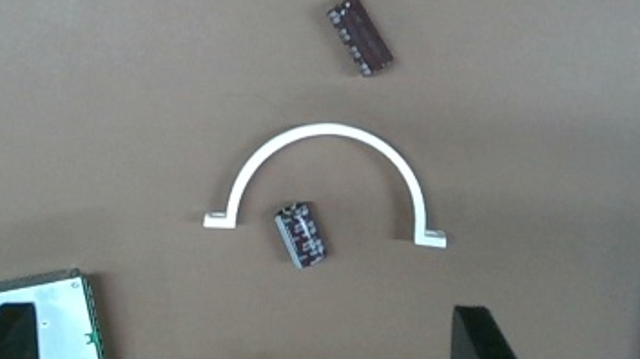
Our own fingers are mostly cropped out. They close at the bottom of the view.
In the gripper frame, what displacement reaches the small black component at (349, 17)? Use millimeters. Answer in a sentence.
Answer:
The hand-frame displacement from the fingertips to the small black component at (349, 17) is 58 mm right, 76 mm up and 411 mm forward.
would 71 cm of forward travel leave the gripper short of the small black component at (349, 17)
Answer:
nope
